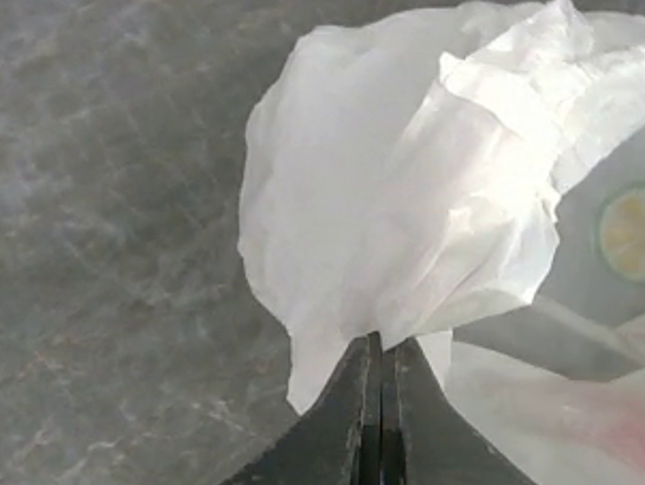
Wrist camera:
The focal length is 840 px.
What's the distance to the spot at (101, 315) from the camera position?
Answer: around 43.2 cm
Compute the depth of the spot at (344, 430) in camera coordinates.
Answer: around 10.0 cm
Where along the depth axis is the spot at (105, 244), counting from the camera?
Answer: around 44.0 cm
From where this photo was taken, how far away is the spot at (120, 189)?
Answer: around 44.8 cm
